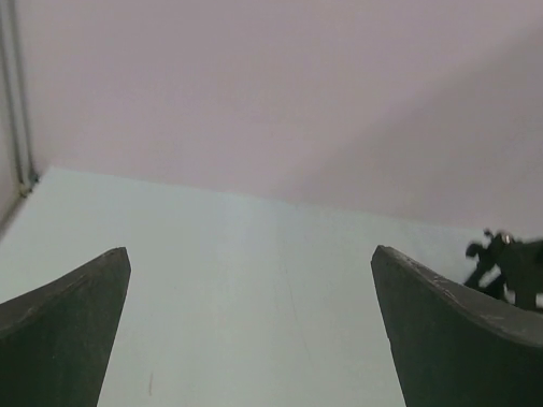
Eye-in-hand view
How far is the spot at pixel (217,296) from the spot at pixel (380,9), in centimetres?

About 48.2cm.

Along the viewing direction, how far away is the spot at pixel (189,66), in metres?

That's 0.647m.

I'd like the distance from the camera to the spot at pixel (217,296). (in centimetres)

60.2cm from the camera.

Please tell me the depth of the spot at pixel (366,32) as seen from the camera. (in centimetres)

I'd say 63.5cm.

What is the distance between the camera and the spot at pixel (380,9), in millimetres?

It's about 614mm away.

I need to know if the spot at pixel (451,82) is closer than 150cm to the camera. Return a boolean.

true

